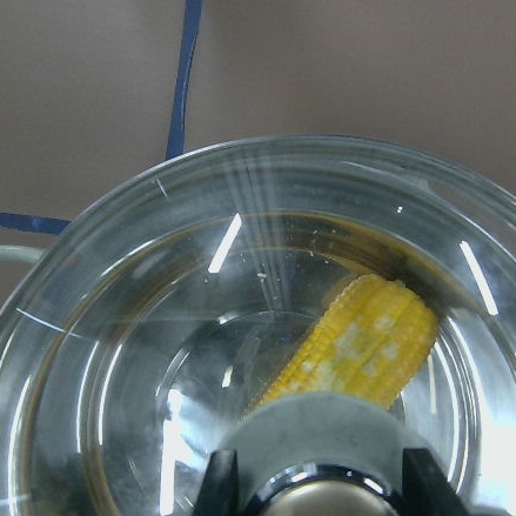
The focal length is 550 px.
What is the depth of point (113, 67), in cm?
34.2
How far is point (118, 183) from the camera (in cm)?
34.1
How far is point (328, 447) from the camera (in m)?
0.151
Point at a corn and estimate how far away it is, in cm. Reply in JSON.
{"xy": [374, 337], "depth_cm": 24.0}
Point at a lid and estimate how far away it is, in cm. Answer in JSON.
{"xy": [139, 341], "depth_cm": 26.2}
